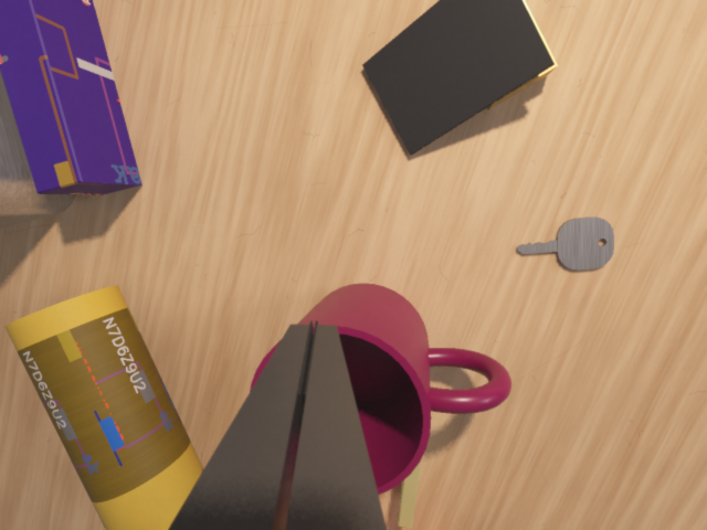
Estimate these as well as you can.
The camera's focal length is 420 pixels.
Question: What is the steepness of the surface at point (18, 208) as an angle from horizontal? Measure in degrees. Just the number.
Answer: 89

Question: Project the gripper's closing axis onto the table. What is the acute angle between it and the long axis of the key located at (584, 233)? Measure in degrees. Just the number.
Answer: 7

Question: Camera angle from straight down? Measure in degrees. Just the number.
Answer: 13

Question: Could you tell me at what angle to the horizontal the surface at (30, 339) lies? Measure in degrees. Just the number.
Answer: 1

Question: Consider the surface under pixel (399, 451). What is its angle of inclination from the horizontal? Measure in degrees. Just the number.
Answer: 90

